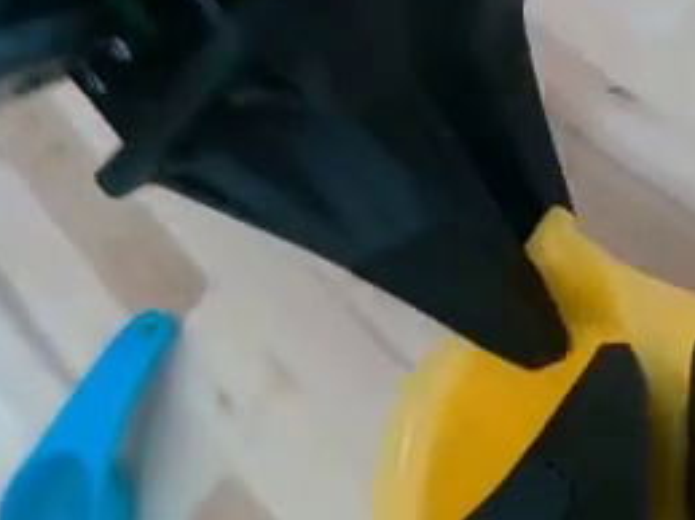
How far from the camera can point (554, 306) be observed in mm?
151

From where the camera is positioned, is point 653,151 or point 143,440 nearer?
point 653,151

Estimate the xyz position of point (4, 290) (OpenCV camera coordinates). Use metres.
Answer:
(-0.181, 0.016, 0.530)

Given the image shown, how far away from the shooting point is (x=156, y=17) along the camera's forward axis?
15.1cm

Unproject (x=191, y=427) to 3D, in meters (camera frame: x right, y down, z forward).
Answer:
(-0.069, 0.078, 0.434)

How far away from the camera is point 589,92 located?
35.2cm

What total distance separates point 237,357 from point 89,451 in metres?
0.079

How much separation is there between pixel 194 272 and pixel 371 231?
0.309 m

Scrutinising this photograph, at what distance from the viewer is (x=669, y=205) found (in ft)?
1.055

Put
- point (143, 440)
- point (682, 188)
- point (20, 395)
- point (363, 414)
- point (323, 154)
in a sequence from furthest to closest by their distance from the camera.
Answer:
point (20, 395)
point (143, 440)
point (363, 414)
point (682, 188)
point (323, 154)

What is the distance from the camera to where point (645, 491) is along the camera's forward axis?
6.7cm

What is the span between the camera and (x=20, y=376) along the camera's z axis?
19.99 inches

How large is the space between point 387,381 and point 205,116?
236 mm

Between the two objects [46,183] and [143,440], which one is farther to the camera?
[46,183]

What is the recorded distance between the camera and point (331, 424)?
390 mm

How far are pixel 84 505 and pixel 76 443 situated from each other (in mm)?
28

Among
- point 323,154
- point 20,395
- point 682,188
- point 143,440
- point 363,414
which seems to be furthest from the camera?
point 20,395

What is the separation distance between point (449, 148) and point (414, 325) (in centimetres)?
23.3

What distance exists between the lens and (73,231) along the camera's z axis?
1.673ft

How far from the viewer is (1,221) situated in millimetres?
545

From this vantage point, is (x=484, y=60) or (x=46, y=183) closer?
(x=484, y=60)

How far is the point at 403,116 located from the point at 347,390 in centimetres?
25.5

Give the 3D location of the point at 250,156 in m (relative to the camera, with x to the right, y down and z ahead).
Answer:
(-0.016, -0.018, 0.161)
